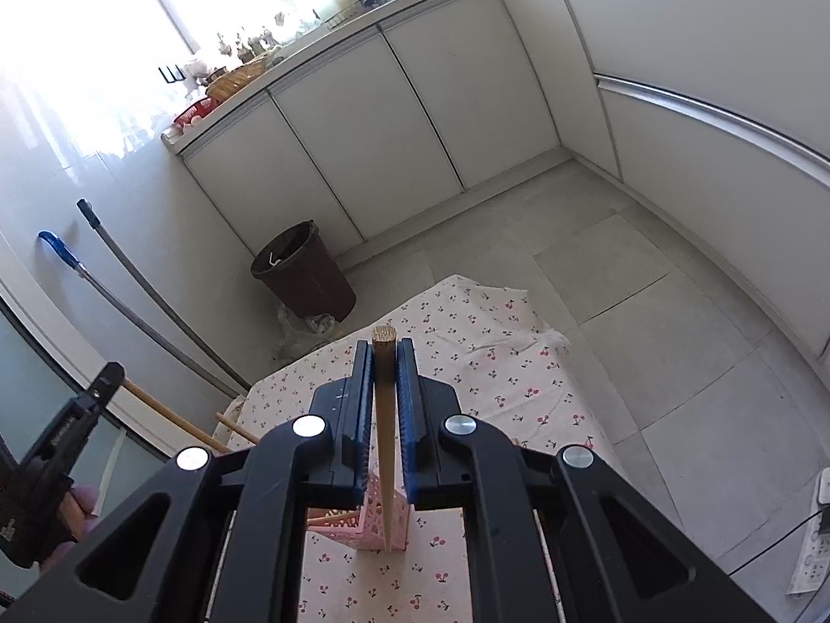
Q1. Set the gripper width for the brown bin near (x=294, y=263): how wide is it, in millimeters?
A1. roughly 211mm

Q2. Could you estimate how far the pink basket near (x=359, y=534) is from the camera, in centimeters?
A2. Close to 29.2cm.

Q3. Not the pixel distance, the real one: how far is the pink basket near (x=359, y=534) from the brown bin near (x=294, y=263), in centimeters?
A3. Approximately 84.8cm.

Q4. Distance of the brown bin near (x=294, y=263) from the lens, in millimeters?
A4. Somewhere near 1065mm.

